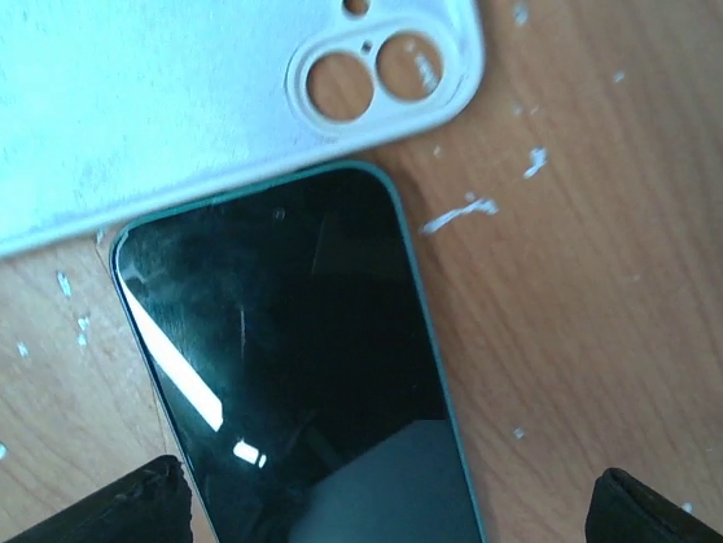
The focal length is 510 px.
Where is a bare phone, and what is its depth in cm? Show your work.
Location: (272, 297)
Endpoints: (184, 453), (445, 384)
Size in pixels = √((445 - 184)² + (453 - 384)²) = 270 px
True size ≈ 7.1 cm
Distance from the camera = focal length · true size / size in pixels = 510 · 7.1 / 270 = 13.4 cm
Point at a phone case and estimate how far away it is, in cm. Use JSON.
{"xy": [117, 110], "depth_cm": 12.0}
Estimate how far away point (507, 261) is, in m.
0.14
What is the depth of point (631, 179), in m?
0.13
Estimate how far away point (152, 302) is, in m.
0.12
